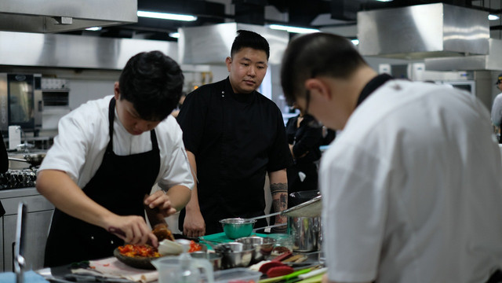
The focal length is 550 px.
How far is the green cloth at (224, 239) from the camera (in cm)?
221.3
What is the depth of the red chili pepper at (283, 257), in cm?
189.2
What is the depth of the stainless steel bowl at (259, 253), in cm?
190.3
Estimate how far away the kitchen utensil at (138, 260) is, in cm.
173.6
